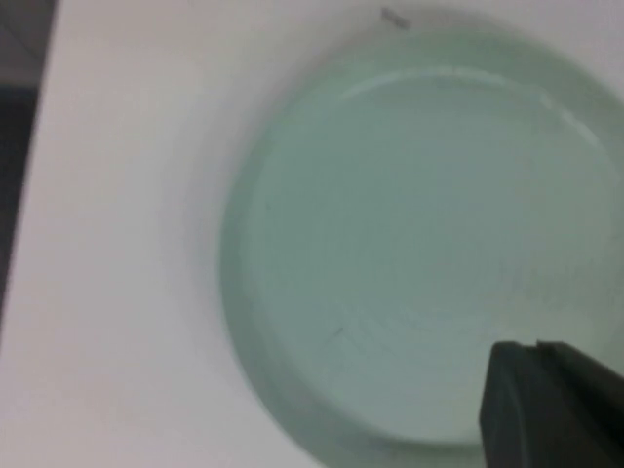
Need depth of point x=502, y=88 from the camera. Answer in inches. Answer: 10.3 inches.
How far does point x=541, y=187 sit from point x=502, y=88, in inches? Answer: 1.9 inches.
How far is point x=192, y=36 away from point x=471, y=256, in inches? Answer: 6.0 inches.
